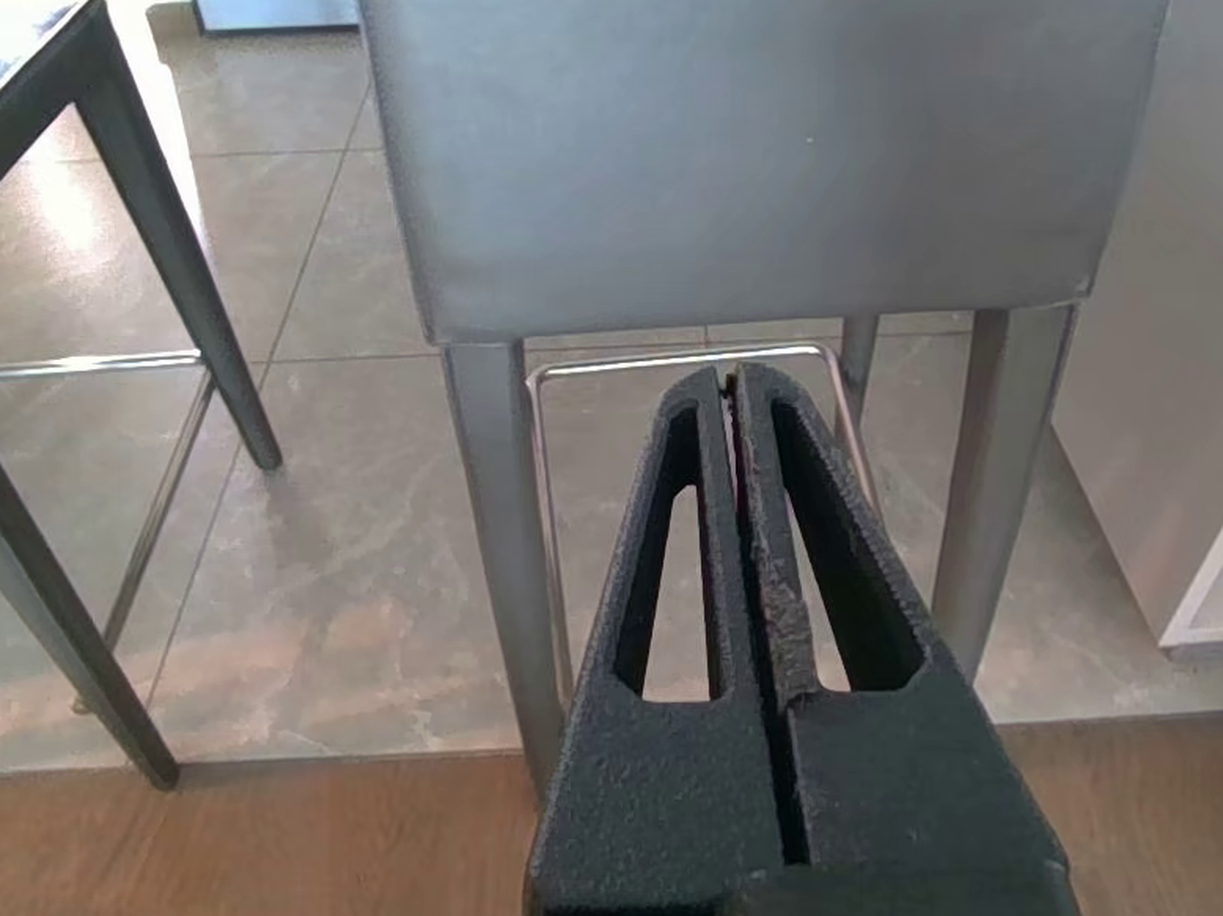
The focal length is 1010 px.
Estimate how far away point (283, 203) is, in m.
1.717
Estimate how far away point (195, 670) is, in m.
1.037
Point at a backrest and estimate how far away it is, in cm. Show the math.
Location: (761, 76)
Edges: (381, 100), (1143, 100)
Apparent span = 1143 - 381 = 762 px
True span ≈ 36.5 cm
Depth = focal length * true span / apparent span = 1010 * 36.5 / 762 = 48.4 cm
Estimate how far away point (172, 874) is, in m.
0.884
